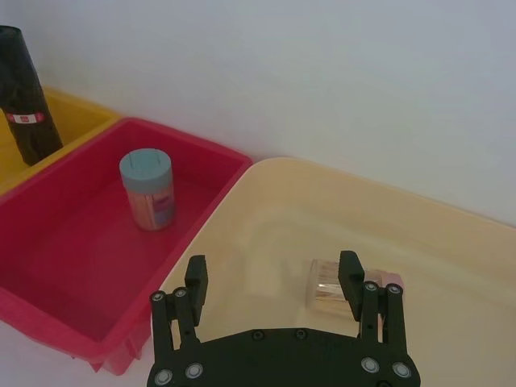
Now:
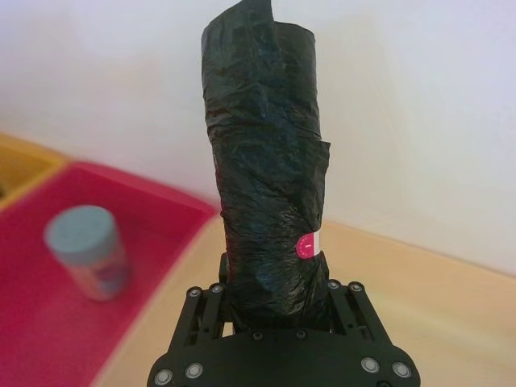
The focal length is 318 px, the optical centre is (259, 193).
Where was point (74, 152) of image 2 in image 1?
[126, 109]
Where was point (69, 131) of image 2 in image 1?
[126, 89]
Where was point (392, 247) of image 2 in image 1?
[399, 197]
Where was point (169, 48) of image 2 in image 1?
[231, 18]
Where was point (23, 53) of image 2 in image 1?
[98, 17]
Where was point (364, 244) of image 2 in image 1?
[376, 194]
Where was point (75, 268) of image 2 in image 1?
[139, 196]
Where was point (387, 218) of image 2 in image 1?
[397, 171]
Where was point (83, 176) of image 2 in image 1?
[135, 129]
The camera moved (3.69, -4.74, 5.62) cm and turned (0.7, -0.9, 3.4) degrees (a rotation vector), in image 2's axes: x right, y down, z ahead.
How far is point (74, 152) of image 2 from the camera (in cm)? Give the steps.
In image 1: (126, 109)
Lens distortion: small
Without the rotation = (126, 109) rotated by (-0.7, 0.9, -3.4) degrees = (128, 121)
Disparity in x = 128 - 74 = 54 px
Pixels from centre = 128 - 259 = -131 px
Depth = (focal length * move right - pixels from centre * move ahead) / disparity = (318 * 3.69 - (-131) * 5.62) / 54 = (1173.42 - (-736.22)) / 54 = 1909.64 / 54 = 35.4 cm
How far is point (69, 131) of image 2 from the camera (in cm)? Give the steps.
In image 1: (126, 89)
Lens distortion: small
Without the rotation = (126, 89) rotated by (-0.7, 0.9, -3.4) degrees = (127, 102)
Disparity in x = 127 - 69 = 58 px
Pixels from centre = 127 - 259 = -132 px
Depth = (focal length * move right - pixels from centre * move ahead) / disparity = (318 * 3.69 - (-132) * 5.62) / 58 = (1173.42 - (-741.84)) / 58 = 1915.26 / 58 = 33.0 cm
